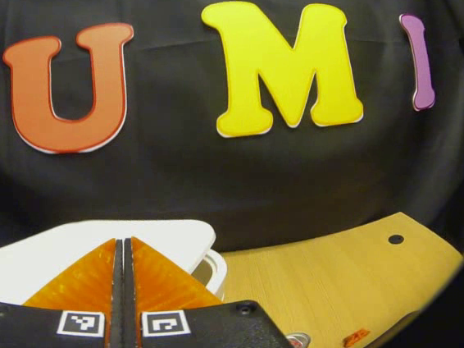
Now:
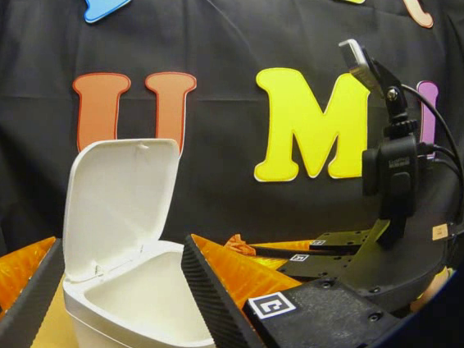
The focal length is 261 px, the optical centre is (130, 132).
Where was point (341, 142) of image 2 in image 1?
[321, 81]
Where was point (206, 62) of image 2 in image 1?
[142, 9]
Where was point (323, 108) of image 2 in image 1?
[291, 42]
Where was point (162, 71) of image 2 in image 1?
[94, 25]
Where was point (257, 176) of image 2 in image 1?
[222, 130]
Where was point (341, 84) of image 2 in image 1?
[309, 15]
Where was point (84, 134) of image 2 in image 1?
[19, 107]
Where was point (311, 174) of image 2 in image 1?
[291, 123]
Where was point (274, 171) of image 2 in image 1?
[242, 122]
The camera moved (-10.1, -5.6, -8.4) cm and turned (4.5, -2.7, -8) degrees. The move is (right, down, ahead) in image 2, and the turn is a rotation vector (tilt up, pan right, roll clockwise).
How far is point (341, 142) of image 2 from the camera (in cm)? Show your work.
Same point in image 1: (321, 81)
Lens distortion: too large to triangulate
Depth ≈ 50.0 cm
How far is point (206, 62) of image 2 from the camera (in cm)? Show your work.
Same point in image 1: (142, 9)
Lens distortion: too large to triangulate
Depth ≈ 61.8 cm
